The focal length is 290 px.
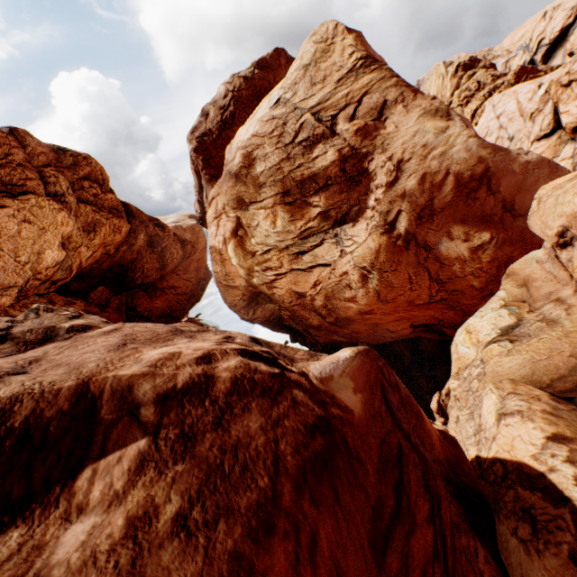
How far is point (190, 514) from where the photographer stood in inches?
122

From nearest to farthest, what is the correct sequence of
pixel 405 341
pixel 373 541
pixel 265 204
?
pixel 373 541
pixel 265 204
pixel 405 341

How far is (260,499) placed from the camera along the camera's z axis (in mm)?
3328

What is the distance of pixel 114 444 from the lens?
3604 mm

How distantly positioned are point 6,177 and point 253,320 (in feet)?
73.6

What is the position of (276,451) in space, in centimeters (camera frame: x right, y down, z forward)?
(-16, 214, 380)

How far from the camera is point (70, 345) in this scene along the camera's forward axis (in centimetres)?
586

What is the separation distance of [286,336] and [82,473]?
166 feet

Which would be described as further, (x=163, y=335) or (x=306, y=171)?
(x=306, y=171)

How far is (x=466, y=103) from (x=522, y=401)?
217ft

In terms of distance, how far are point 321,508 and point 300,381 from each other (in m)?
1.75

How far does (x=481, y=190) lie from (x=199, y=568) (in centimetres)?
2182

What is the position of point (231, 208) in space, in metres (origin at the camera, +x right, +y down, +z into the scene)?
(-4.97, -6.93, 25.05)

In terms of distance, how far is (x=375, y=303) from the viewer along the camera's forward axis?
20203 millimetres

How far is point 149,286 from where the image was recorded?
38.8m

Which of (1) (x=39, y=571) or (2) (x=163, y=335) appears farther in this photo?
(2) (x=163, y=335)

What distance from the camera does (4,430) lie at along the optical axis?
3459mm

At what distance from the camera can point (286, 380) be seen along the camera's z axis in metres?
4.83

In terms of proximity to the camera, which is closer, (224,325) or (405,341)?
(405,341)

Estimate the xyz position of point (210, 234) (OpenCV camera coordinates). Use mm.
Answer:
(-7341, -5049, 27156)

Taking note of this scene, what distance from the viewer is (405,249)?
1975 cm

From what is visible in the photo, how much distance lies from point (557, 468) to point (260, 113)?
31738mm

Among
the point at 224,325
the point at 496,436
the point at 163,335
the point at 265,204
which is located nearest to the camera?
the point at 163,335
